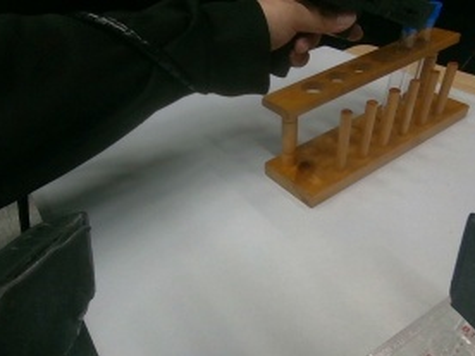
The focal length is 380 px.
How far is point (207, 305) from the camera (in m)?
0.269
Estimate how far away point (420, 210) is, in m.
0.321
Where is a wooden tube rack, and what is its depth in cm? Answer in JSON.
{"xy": [315, 167], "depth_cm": 35.4}
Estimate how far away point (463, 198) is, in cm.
32.7
